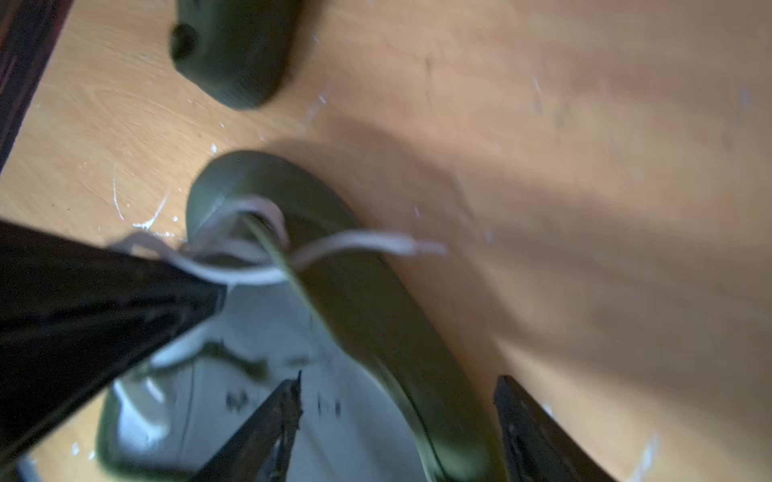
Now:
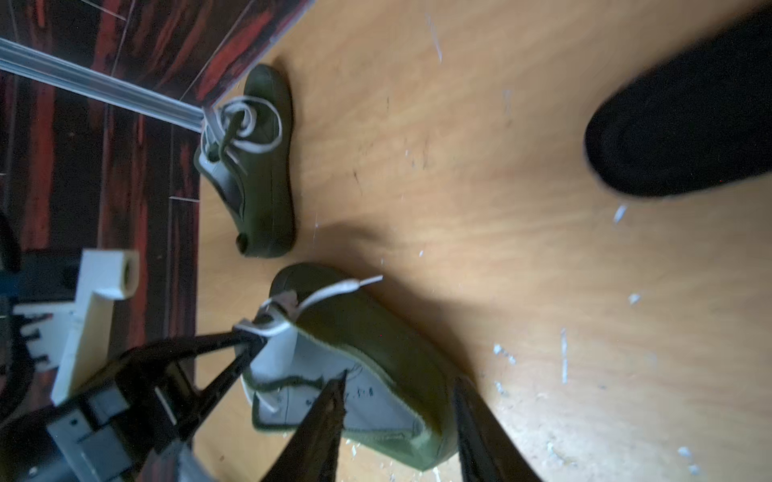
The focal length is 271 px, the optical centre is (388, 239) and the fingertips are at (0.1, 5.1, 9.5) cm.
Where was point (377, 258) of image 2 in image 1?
[410, 203]
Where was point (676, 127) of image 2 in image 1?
out of view
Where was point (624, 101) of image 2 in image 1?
out of view
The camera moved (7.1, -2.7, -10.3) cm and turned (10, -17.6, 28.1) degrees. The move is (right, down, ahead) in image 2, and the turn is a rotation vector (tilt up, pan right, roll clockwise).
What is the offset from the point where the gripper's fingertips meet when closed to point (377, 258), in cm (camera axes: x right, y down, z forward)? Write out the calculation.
Match in image 1: (410, 203)
Lens distortion: small
With the camera's turn undone = (410, 203) rotated by (-10, 17.6, -28.1) degrees = (485, 221)
Parallax in x = 485 - 377 = 108 px
Pixels from centre = 485 - 388 = 97 px
Depth = (focal length · move right - pixels from centre · move ahead) / parallax = (271 · 7.1 - 97 · (-10.3)) / 108 = (1924.1 - (-999.1)) / 108 = 2923.2 / 108 = 27.1 cm
Right of the camera = (x - centre x) · depth / focal length = (377 - 388) · 27.1 / 271 = -1.1 cm
Down from the camera = (y - centre y) · depth / focal length = (258 - 239) · 27.1 / 271 = 1.9 cm
Offset = (right, down, depth) - fingertips = (-1.1, 1.9, 27.1) - (0.1, 5.1, 9.5) = (-1.2, -3.2, 17.6) cm
Would the fingertips close on that exact spot? no
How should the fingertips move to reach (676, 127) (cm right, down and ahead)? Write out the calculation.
Match in image 1: out of view, so can't triangulate
Depth by eye ≈ 13.6 cm
Right of the camera ≈ 14.5 cm
Down from the camera ≈ -5.2 cm
Offset = (right, down, depth) - fingertips = (14.5, -5.2, 13.6) - (0.1, 5.1, 9.5) = (14.4, -10.3, 4.1) cm
Would the fingertips close on that exact spot? no
